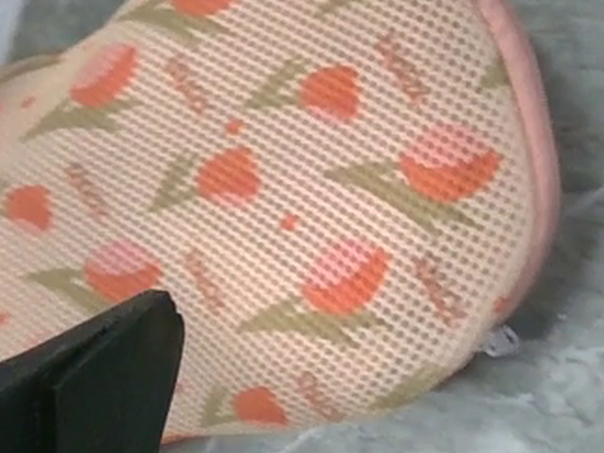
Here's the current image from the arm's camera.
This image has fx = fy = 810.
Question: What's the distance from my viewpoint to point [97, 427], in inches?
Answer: Its depth is about 4.7 in.

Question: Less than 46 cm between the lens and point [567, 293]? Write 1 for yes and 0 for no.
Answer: 1

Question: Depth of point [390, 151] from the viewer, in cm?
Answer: Around 23.8 cm.

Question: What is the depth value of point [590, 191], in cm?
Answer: Somewhere near 24.9 cm.

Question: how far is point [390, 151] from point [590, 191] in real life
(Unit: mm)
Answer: Straight line: 68 mm.

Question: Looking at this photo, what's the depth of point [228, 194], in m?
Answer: Depth: 0.266 m.

